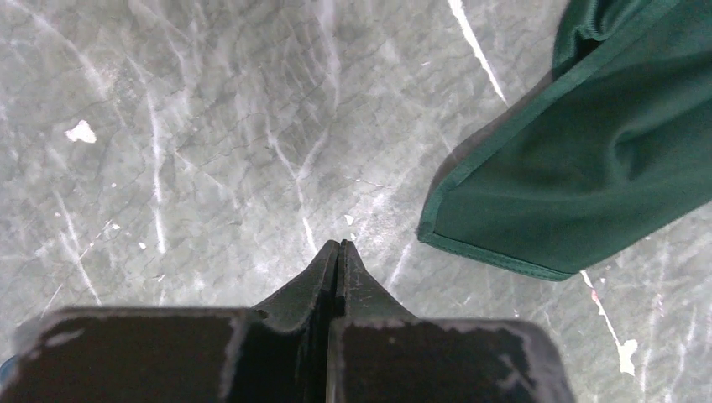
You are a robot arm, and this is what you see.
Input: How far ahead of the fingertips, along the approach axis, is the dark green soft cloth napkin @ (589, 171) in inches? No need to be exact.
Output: 2 in
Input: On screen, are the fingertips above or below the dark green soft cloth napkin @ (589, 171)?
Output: Below
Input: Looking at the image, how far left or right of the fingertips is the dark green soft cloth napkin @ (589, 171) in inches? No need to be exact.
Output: Right 5 in
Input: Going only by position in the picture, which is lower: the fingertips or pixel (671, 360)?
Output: Pixel (671, 360)
